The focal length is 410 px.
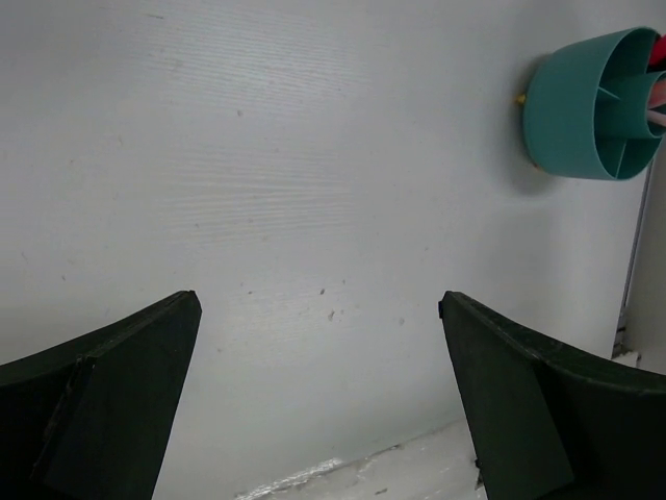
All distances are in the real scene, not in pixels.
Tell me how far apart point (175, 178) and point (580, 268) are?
566mm

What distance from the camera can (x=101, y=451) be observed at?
8.8 centimetres

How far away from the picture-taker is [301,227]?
362 mm

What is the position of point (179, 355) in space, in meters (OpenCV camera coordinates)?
(-0.051, 0.032, 0.132)

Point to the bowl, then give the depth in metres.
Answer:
[583,109], 0.384 metres

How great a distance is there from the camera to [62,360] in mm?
83

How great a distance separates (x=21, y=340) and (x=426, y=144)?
376mm

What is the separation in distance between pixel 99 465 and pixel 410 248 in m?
0.37

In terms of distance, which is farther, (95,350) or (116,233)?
(116,233)

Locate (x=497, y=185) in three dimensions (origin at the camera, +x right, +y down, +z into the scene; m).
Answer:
(0.189, -0.081, 0.473)

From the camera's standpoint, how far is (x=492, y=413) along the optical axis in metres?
0.10

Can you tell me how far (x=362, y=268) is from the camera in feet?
1.32

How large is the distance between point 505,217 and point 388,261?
0.574 feet

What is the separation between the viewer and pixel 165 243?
1.018ft

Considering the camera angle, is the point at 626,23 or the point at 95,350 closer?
the point at 95,350

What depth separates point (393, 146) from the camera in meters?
0.39

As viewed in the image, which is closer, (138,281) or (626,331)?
(138,281)

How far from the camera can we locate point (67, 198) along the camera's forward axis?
0.896 feet
